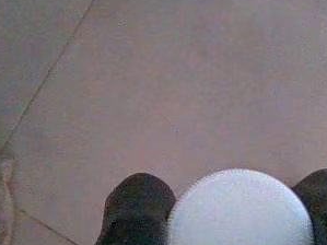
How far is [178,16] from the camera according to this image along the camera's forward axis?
0.683m

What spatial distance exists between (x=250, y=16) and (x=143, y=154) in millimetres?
258

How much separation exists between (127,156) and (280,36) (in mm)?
288

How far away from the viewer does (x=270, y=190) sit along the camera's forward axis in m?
0.079

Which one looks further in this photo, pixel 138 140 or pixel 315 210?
pixel 138 140

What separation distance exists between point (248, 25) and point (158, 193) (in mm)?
604

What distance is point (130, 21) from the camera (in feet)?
2.276

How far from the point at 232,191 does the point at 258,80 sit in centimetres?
59.3

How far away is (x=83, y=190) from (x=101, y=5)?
0.926 ft

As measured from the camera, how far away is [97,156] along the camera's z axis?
0.682 metres

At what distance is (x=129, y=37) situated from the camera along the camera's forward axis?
69.2 centimetres

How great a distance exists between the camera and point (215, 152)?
65.4 centimetres

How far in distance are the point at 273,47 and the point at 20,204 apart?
447 millimetres

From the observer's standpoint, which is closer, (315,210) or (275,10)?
(315,210)

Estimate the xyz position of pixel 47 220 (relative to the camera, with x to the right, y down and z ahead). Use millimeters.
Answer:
(-175, 149, 681)

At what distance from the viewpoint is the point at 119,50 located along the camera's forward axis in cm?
69.2

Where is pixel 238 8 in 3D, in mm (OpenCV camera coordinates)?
(112, -168, 670)

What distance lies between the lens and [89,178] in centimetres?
68.0

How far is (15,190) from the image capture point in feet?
2.261

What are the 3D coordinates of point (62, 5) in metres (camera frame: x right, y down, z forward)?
(-0.153, -0.177, 0.712)
